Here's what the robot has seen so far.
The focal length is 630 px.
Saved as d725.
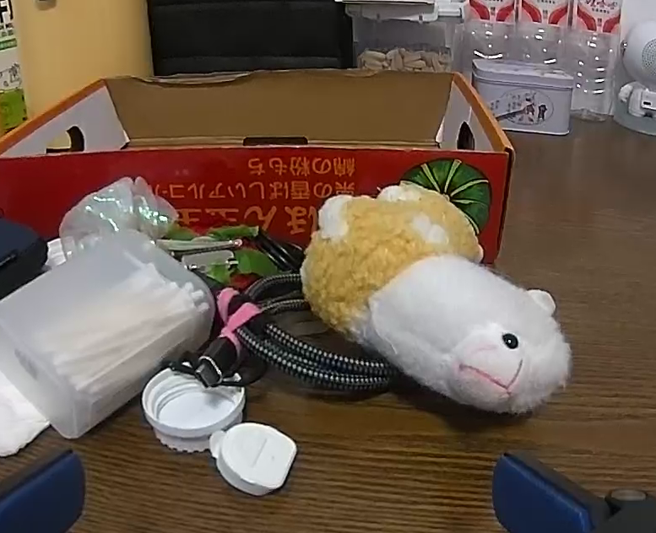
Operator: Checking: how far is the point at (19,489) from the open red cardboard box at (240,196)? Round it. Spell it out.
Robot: ten inches
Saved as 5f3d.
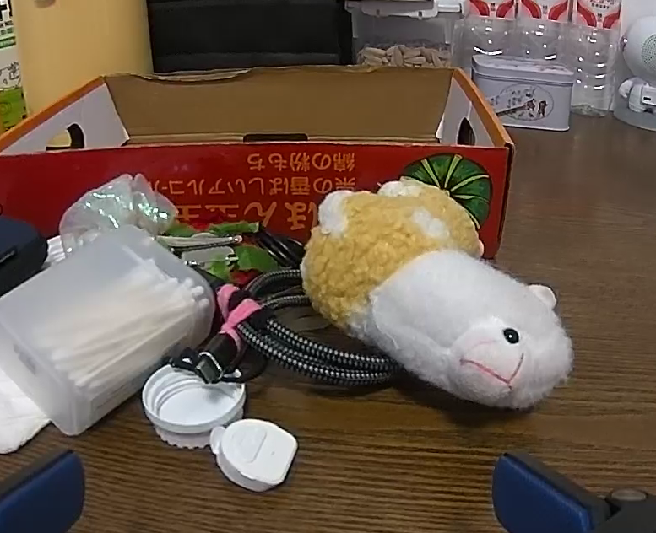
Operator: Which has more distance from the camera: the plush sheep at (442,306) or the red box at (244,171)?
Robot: the red box
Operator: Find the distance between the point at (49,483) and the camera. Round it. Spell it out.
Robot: four inches
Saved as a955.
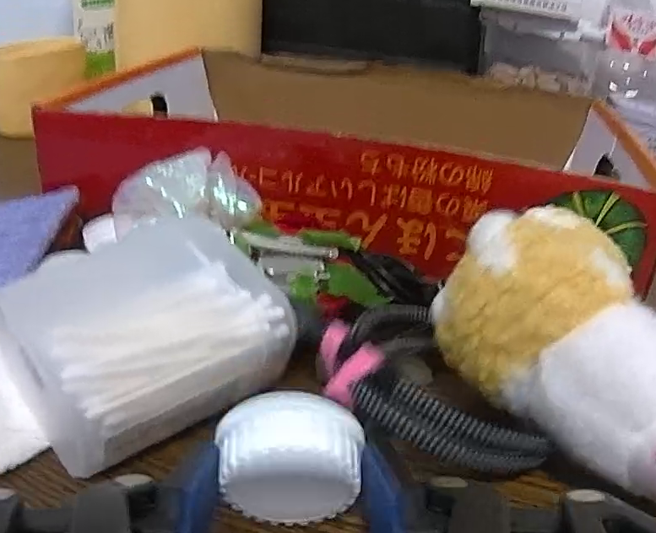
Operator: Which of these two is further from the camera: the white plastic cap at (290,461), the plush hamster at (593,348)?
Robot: the plush hamster
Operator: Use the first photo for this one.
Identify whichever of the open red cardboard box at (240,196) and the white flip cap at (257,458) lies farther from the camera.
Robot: the open red cardboard box
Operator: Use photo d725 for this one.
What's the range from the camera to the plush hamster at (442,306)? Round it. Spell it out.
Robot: nine inches
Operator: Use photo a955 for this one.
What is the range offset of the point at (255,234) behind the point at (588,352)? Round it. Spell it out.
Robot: three inches
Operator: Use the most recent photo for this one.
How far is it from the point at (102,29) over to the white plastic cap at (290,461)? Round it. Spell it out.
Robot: twenty-four inches
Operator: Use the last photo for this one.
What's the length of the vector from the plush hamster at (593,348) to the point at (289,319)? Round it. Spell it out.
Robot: four inches
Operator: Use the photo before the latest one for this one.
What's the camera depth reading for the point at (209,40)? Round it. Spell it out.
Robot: twenty-six inches
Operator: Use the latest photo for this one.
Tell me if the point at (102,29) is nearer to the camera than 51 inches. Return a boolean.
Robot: true
